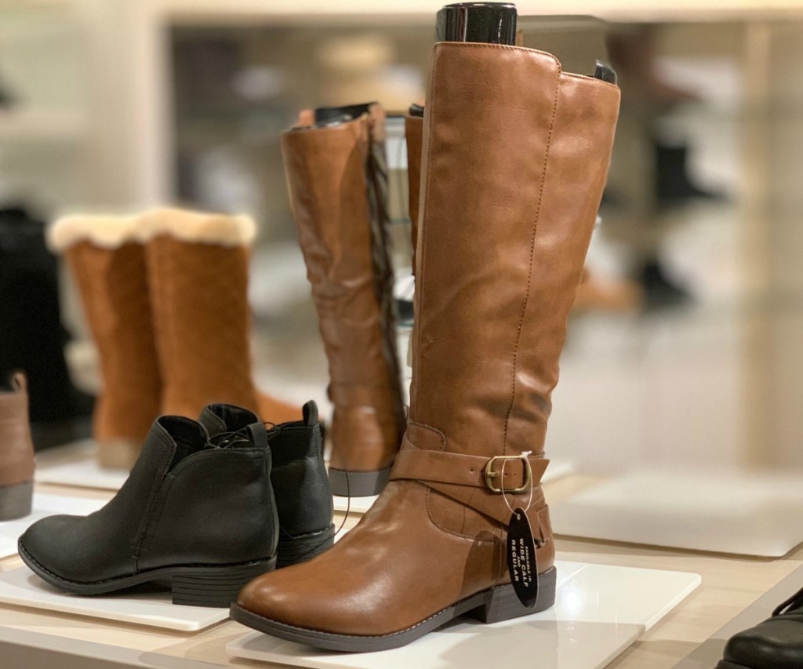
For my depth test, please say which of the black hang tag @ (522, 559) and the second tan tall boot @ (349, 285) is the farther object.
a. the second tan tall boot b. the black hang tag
a.
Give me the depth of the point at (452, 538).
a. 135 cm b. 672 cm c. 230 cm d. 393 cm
a.
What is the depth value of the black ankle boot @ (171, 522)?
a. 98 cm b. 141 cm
b.
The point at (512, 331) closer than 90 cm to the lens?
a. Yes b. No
b.
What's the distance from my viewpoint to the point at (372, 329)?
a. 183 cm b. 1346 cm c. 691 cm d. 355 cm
a.
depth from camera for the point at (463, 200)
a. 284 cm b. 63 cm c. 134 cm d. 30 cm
c.
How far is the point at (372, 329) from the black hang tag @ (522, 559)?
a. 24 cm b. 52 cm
b.
